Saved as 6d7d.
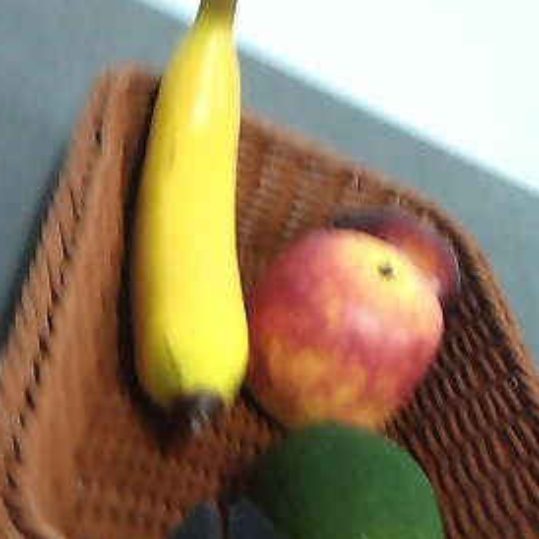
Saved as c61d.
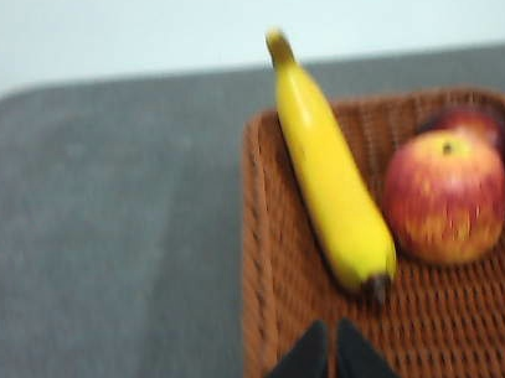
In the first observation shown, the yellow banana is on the left.
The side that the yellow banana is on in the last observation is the right.
